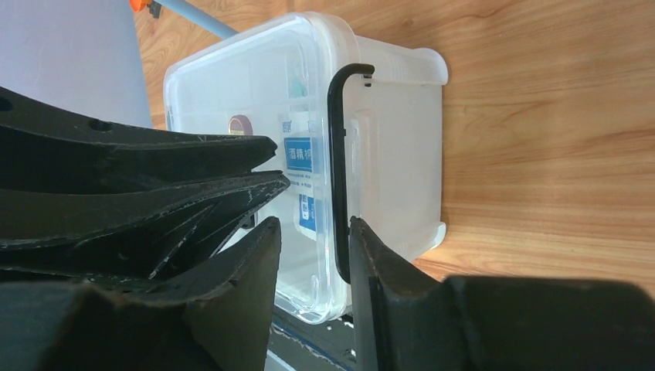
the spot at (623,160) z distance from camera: 17.8cm
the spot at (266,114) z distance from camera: 19.9cm
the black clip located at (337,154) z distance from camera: 15.3cm
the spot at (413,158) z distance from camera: 21.4cm
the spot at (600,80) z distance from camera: 17.9cm
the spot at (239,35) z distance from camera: 19.2cm
